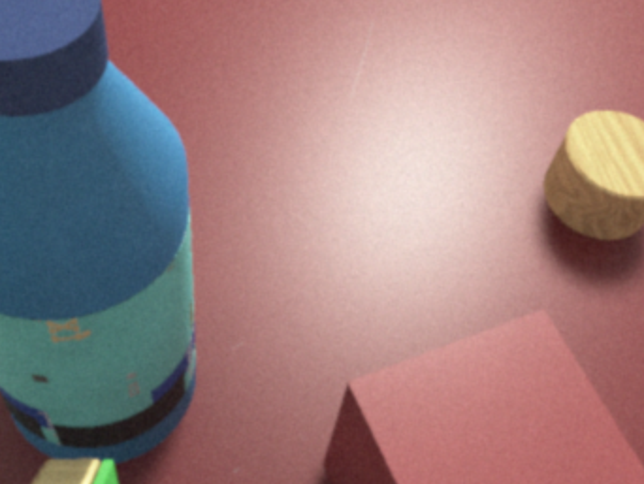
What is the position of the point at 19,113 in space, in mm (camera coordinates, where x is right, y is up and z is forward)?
(-51, 22, 146)

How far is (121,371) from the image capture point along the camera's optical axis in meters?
0.21

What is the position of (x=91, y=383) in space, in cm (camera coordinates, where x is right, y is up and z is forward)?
(-5.6, -3.4, 20.6)

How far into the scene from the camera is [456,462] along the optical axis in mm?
200

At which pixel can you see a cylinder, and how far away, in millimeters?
[609, 174], 302 millimeters

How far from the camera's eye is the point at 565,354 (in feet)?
0.72

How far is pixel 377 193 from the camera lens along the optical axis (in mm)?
321

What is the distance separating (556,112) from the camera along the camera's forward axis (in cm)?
35.7

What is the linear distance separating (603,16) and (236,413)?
0.876 feet

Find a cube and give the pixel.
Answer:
(483, 471)

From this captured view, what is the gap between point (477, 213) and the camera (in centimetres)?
32.1

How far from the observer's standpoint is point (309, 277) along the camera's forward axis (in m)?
0.30

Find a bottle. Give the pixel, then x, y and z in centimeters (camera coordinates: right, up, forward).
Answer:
(53,202), at (-5.0, 0.7, 15.9)

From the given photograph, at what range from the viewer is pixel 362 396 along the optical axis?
0.680 ft
